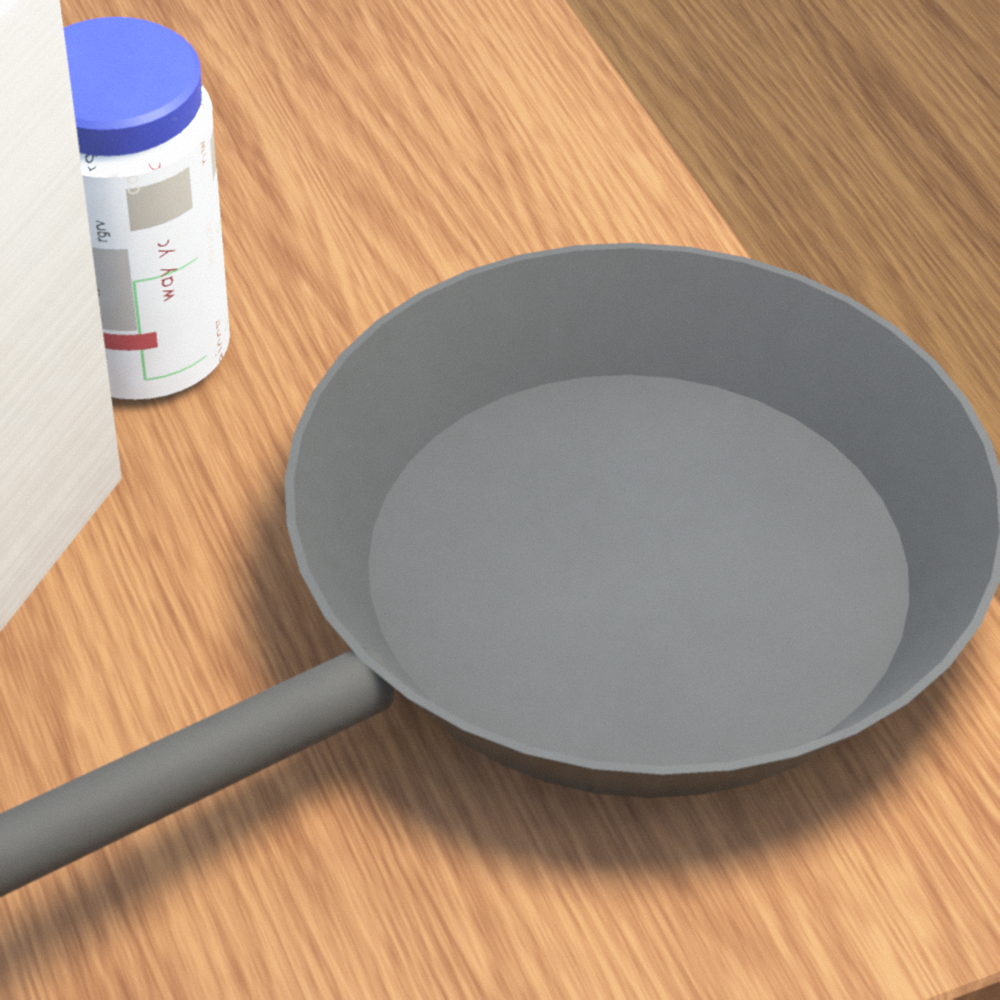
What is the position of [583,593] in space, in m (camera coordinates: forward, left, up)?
(0.873, -0.028, -0.032)

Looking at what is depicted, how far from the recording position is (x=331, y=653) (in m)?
0.858

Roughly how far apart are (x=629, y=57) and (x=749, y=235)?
256mm

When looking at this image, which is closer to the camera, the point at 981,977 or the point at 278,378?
the point at 981,977

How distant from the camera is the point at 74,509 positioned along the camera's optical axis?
0.884 metres

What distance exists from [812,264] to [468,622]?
1310mm

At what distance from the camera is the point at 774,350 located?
0.931 m

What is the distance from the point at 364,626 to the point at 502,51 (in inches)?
13.27

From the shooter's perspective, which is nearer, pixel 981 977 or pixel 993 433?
pixel 981 977

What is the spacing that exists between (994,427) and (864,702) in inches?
47.00

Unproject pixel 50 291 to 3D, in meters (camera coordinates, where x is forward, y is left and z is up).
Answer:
(0.814, 0.143, 0.066)

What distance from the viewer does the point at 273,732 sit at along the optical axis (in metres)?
0.774

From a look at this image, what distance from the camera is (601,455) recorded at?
91.7 centimetres

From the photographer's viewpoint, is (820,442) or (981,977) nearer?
(981,977)

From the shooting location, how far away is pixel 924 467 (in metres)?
0.890

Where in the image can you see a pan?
(604,537)

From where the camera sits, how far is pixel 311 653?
2.816 ft

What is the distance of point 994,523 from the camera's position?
2.774ft
